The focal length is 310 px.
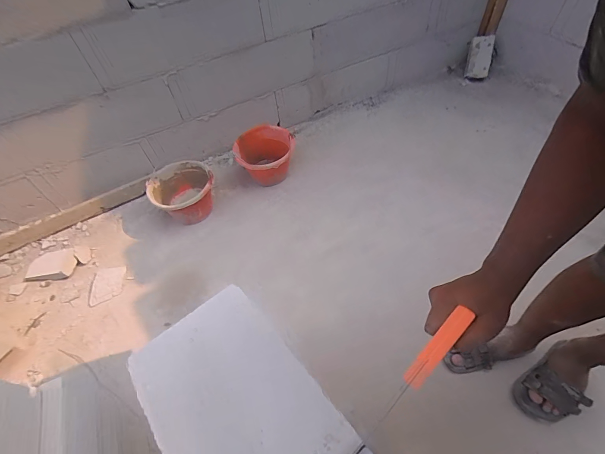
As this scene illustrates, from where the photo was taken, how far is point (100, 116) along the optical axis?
123.7 centimetres

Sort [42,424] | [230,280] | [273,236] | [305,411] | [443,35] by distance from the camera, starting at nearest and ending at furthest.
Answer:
[305,411], [42,424], [230,280], [273,236], [443,35]

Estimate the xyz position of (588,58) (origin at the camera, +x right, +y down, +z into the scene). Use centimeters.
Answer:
(27.8, -16.4, 30.4)

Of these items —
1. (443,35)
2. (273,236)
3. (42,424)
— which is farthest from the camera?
(443,35)

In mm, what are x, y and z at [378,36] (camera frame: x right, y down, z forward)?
(304, -764, 1258)

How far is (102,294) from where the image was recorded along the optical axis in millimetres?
1057

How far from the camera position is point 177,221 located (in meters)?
1.275

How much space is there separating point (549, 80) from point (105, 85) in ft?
5.677

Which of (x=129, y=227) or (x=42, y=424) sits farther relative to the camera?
(x=129, y=227)

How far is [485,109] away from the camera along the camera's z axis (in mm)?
1402

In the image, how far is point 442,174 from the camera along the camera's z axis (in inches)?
51.59

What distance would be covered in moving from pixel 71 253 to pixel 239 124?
0.831 m

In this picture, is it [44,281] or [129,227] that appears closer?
[44,281]

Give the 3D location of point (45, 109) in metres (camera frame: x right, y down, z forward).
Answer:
(-0.901, -0.412, 1.098)

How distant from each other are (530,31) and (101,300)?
1968 mm

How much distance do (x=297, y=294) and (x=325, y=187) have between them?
497mm

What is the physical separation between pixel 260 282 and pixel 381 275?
0.437 m

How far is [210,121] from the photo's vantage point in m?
1.315

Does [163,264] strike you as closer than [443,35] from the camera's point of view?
Yes

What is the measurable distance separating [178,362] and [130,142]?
3.501 ft

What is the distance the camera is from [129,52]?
996 mm

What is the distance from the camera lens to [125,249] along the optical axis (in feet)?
3.922

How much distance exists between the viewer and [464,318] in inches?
14.40
